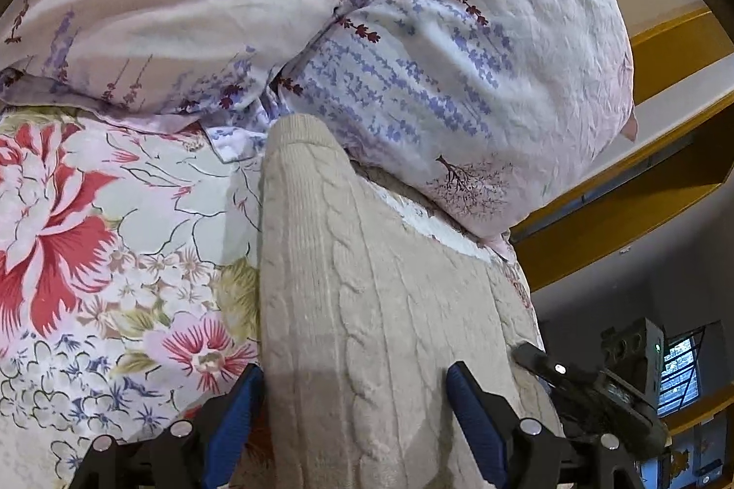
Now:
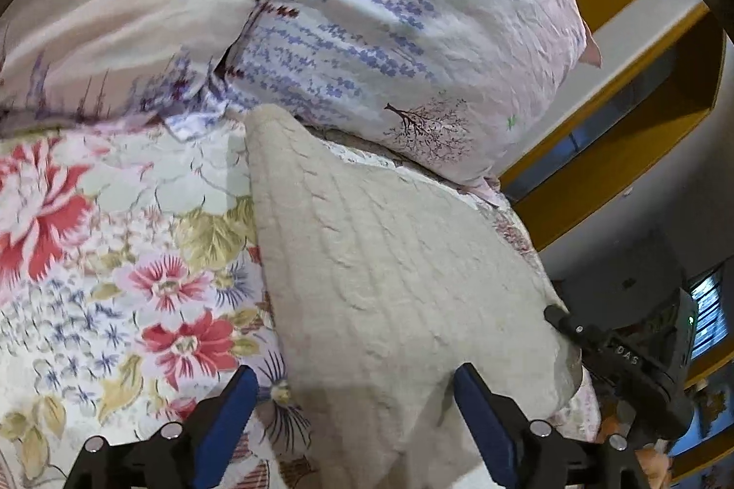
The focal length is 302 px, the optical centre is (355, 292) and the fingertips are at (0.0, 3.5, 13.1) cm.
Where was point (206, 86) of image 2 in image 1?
[259, 98]
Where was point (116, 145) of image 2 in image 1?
[147, 153]
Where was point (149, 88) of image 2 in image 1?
[195, 87]
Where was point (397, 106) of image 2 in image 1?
[448, 160]
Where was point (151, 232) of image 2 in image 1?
[188, 286]
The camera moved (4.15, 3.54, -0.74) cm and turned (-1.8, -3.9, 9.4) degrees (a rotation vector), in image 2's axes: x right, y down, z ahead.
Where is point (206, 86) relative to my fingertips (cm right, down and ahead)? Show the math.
Same point in image 1: (259, 98)
Lens distortion: too large to triangulate
Depth: about 17.1 cm
Right of the camera: about -11.6 cm
Down from the camera: about -15.9 cm
Offset = (right, down, depth) - fingertips = (-11.6, -15.9, 17.1) - (0.0, 3.5, 13.1) = (-11.6, -19.4, 4.0) cm
Would the fingertips close on that exact spot? no
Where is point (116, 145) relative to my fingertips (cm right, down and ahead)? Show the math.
Same point in image 1: (147, 153)
Lens distortion: too large to triangulate
Depth: about 12.7 cm
Right of the camera: about -15.0 cm
Down from the camera: about -9.2 cm
Offset = (right, down, depth) - fingertips = (-15.0, -9.2, 12.7) - (0.0, 3.5, 13.1) = (-15.0, -12.7, -0.4) cm
Would the fingertips close on that exact spot? no
